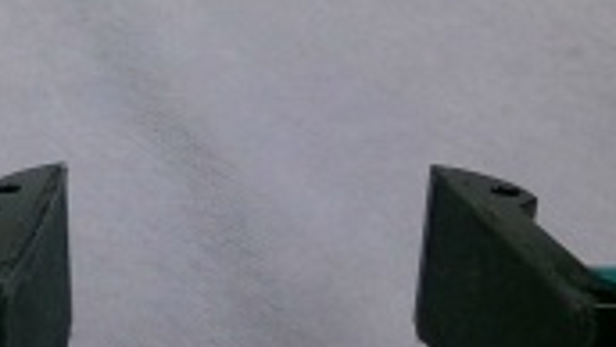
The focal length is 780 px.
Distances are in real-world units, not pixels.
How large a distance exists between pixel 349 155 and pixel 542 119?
5.1 cm

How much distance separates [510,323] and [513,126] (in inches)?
4.63

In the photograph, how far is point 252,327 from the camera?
15.1 cm

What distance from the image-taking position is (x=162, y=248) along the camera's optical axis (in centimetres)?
15.8

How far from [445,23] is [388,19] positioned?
0.051ft

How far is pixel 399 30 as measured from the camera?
21.3cm

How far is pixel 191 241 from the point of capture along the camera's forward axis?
0.161m

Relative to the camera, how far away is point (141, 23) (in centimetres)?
20.0

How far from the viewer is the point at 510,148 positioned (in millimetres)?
193

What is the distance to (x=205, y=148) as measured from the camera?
177mm

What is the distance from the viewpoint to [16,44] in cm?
18.7

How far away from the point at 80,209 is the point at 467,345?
3.68 inches

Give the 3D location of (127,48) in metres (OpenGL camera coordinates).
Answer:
(-0.046, 0.032, -0.193)

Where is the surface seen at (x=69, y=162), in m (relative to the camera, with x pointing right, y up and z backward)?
(-0.053, 0.002, -0.167)

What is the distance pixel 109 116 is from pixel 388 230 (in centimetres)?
6.8

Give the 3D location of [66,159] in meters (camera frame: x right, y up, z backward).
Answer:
(-0.054, 0.003, -0.168)

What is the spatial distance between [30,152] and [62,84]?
22 millimetres

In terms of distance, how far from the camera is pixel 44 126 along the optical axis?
0.173 m
